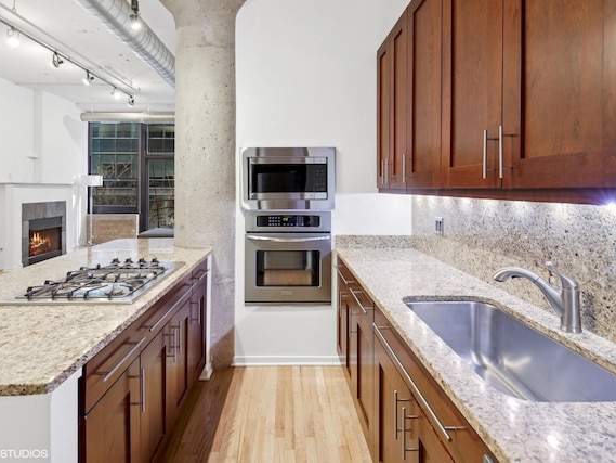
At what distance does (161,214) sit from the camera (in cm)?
901

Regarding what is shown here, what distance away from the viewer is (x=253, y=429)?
2.64 metres

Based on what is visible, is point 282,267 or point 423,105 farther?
point 282,267

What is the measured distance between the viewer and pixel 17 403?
1.06m

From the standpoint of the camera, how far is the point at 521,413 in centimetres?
93

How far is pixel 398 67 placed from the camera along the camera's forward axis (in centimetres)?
284

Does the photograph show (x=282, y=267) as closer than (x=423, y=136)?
No

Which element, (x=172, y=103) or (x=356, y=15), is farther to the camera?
(x=172, y=103)

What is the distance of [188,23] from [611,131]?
3.21 meters

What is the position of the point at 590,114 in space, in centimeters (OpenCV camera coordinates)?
(63, -26, 103)

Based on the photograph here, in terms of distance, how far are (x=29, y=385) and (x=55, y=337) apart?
33 centimetres

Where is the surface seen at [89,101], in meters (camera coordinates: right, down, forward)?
(-4.08, -2.42, 8.52)

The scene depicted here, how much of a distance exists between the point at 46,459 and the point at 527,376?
148 cm

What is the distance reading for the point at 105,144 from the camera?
30.1ft

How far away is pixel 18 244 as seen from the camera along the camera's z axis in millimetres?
7075

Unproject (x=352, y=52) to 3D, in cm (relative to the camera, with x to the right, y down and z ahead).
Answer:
(34, -137, 351)

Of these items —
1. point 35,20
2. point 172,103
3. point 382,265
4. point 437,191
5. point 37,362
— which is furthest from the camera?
point 172,103

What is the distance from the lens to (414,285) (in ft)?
6.99

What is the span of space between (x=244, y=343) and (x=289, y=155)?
1.50 metres

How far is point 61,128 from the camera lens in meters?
8.21

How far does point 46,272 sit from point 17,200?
18.4ft

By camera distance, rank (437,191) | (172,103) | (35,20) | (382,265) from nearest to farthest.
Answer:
(437,191), (382,265), (35,20), (172,103)

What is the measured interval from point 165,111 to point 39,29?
384cm
